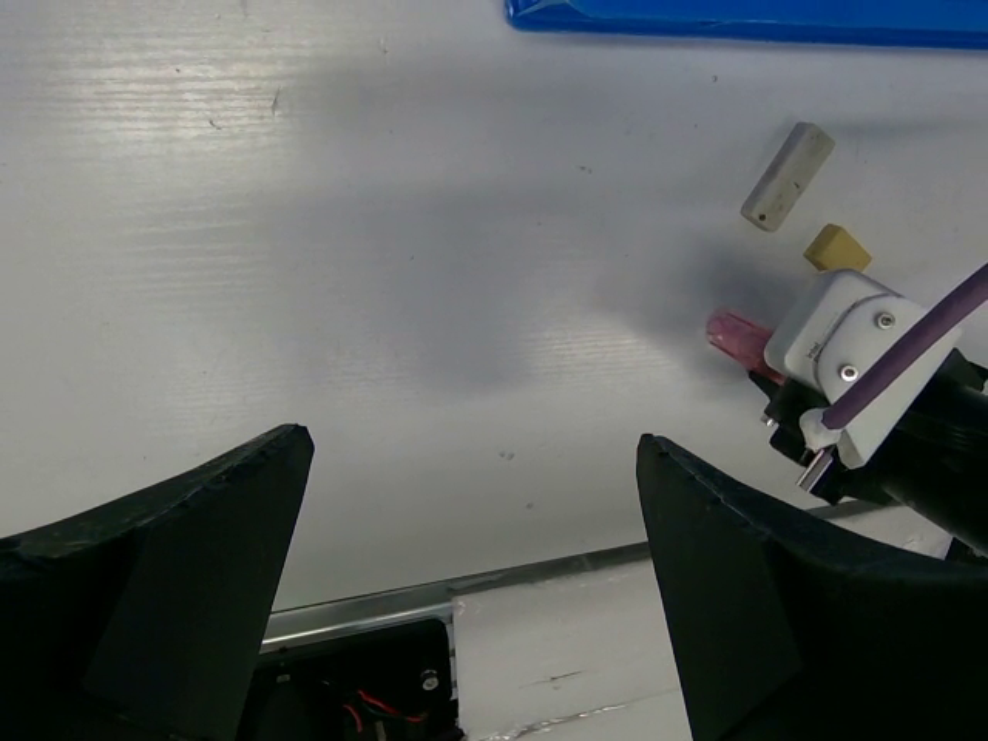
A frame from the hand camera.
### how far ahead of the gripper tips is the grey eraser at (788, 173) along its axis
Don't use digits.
Twenty centimetres

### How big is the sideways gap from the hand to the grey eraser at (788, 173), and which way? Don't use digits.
Sixteen centimetres to the right

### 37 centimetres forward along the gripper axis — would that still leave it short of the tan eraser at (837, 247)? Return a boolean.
False

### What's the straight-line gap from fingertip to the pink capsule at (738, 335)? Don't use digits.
Twenty-five centimetres

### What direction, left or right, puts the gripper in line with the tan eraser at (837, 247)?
Right

